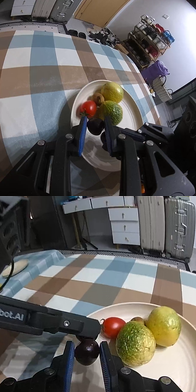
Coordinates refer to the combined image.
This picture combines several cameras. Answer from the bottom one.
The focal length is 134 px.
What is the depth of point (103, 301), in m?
0.247
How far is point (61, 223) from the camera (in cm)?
155.0
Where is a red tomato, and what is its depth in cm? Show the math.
Location: (113, 327)
Edges: (105, 336), (117, 317)
Span in pixels = √((117 - 105)² + (336 - 317)²) = 22 px
True span ≈ 2.9 cm
Depth = focal length · true span / span in pixels = 134 · 2.9 / 22 = 17.7 cm
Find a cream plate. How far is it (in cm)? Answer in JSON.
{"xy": [187, 371], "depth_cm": 12.0}
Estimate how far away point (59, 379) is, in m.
0.072
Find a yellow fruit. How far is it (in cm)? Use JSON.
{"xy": [164, 326], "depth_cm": 13.4}
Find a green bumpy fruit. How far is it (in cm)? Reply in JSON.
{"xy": [135, 343], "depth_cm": 12.4}
